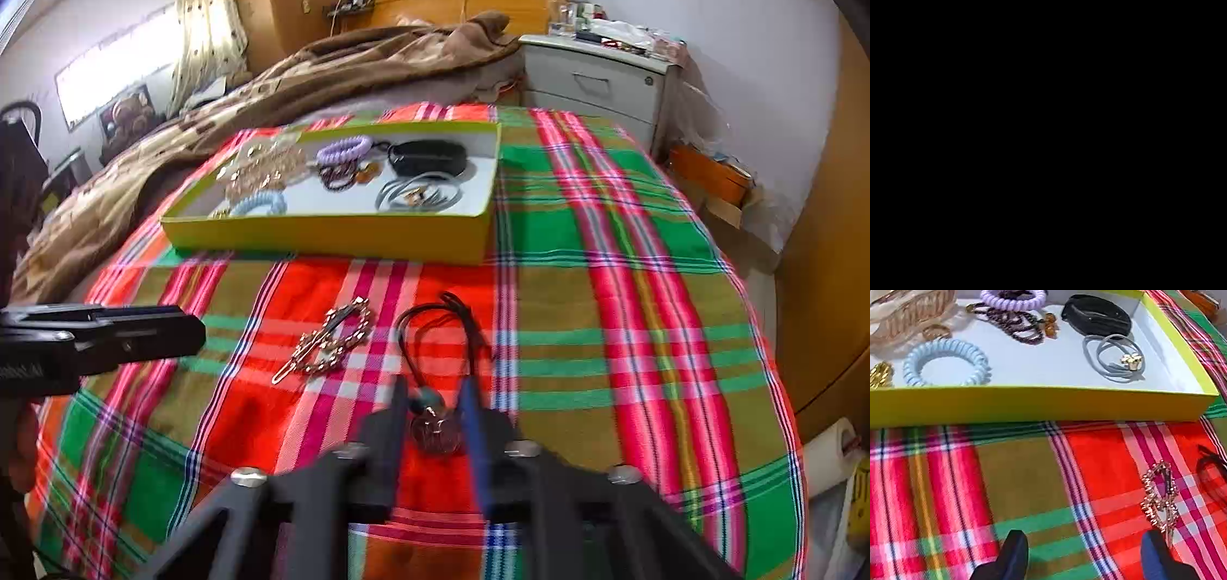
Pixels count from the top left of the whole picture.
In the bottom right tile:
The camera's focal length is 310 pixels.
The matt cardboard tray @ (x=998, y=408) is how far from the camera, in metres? Approx. 0.163 metres
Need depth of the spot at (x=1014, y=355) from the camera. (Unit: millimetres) Approx. 214 millimetres
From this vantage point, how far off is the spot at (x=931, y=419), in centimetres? Approx. 15.7 centimetres
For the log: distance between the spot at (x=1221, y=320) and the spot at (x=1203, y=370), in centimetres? Approx. 115.2 centimetres
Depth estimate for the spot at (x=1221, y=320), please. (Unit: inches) Approx. 42.8 inches
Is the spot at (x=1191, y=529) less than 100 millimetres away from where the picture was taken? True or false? False
